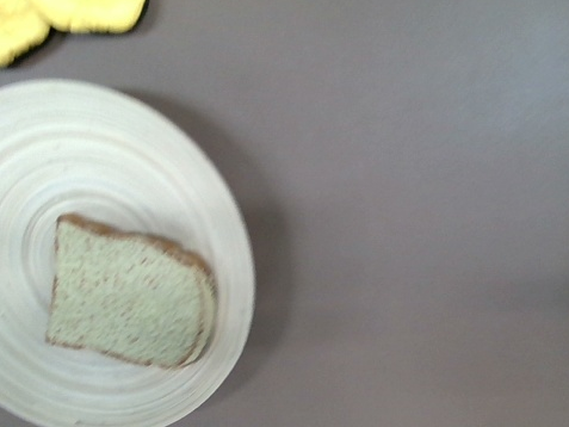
- Tell me if the bread at (133, 295) would slide into a 200 mm opening without touching the sides.
A) No
B) Yes
- B
- What's the depth to the plate at (41, 149)?
A) 367 mm
B) 522 mm
- A
